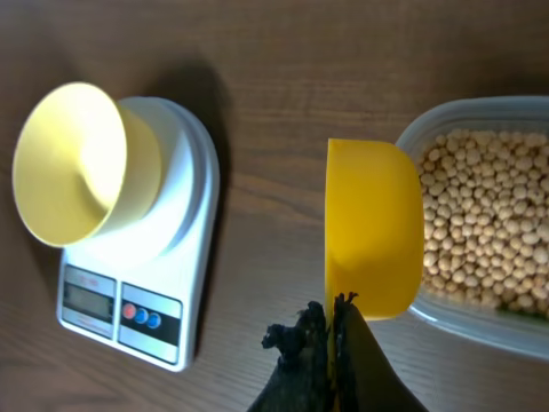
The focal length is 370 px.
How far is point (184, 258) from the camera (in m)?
0.297
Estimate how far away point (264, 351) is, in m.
0.291
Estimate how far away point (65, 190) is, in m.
0.309
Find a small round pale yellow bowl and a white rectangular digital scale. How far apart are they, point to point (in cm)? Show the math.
Small round pale yellow bowl: pixel (87, 171), depth ~ 31.8 cm
White rectangular digital scale: pixel (133, 269), depth ~ 31.5 cm
Gap in the image plane ~ 9.4 cm
Depth gap = 31.8 - 31.5 = 0.3 cm
Distance = sqrt(gap in the image plane**2 + depth gap**2) = sqrt(9.4**2 + 0.3**2) = 9.4 cm
